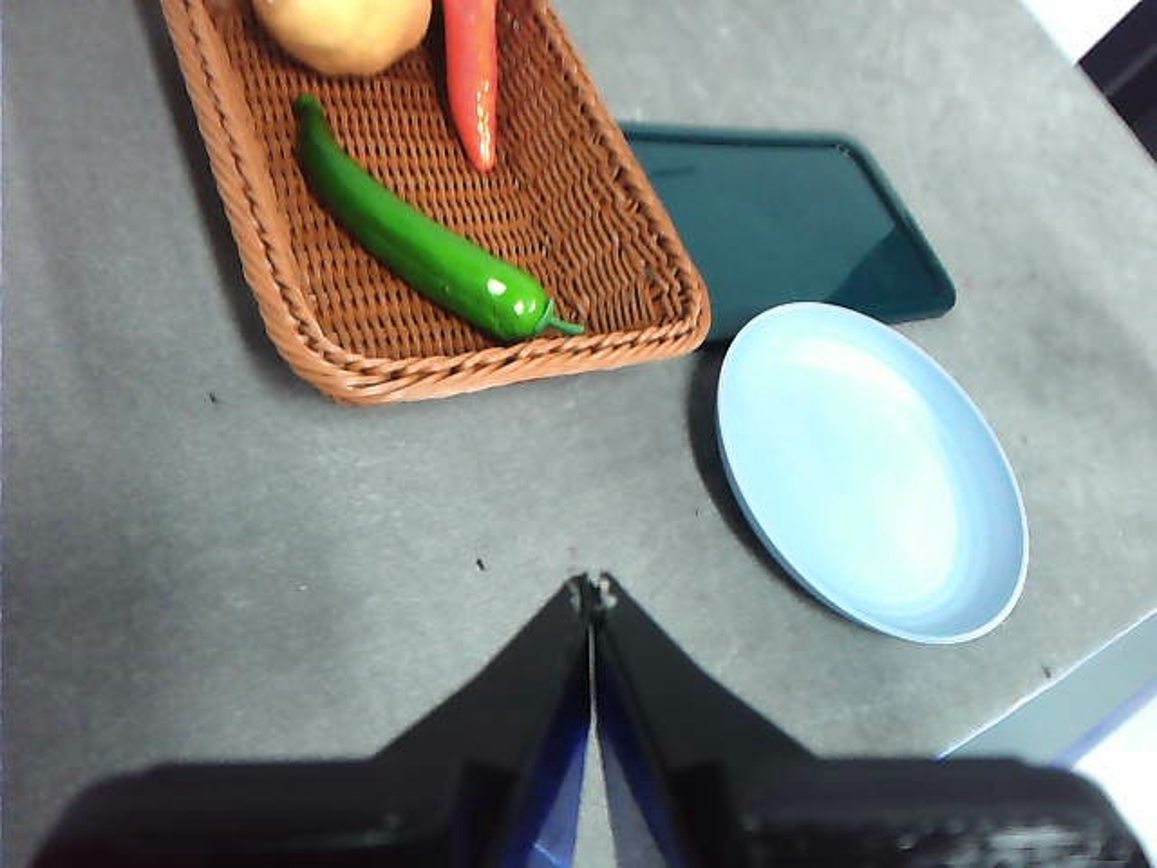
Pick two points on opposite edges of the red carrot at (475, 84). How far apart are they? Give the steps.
Actual size: about 2.5 cm
Opposite edges: (447, 86), (497, 84)
Size in pixels = sqrt((497 - 447)^2 + (86 - 84)^2) = 50 px
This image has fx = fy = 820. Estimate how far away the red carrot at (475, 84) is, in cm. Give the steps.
Depth = focal length * actual size / size in pixels = 820 * 2.5 / 50 = 41.0 cm
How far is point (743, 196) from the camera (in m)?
0.531
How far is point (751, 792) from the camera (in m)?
0.054
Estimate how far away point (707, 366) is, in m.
0.446
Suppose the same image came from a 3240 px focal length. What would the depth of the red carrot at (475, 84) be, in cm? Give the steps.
Depth = focal length * actual size / size in pixels = 3240 * 2.5 / 50 = 162.0 cm
